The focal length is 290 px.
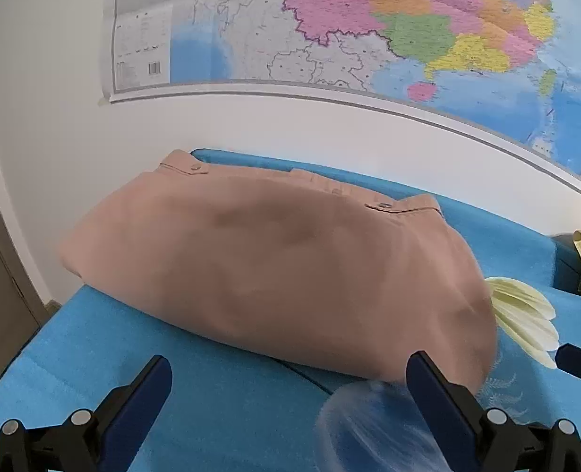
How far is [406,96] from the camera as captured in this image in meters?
0.300

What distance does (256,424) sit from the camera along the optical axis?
152 mm

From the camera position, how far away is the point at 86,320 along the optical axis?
19.2 cm

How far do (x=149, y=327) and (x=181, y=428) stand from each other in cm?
8.7

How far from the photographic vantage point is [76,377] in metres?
0.148

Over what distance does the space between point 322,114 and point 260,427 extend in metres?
0.333

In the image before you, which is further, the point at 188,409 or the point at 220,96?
the point at 220,96

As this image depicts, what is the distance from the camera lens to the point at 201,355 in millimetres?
189

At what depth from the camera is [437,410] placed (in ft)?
0.229

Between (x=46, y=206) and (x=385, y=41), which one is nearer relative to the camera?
(x=385, y=41)

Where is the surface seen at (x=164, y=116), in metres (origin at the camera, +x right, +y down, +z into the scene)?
(-0.185, -0.182, 0.378)

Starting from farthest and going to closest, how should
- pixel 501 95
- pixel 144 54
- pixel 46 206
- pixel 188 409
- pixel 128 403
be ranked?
pixel 46 206 → pixel 144 54 → pixel 501 95 → pixel 188 409 → pixel 128 403

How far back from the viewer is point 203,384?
0.559 feet

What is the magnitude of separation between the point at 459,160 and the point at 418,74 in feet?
0.388

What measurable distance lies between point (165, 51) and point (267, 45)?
152mm

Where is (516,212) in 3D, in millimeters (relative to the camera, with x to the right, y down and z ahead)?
(316, -44, 316)

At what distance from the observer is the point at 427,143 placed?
1.049 ft
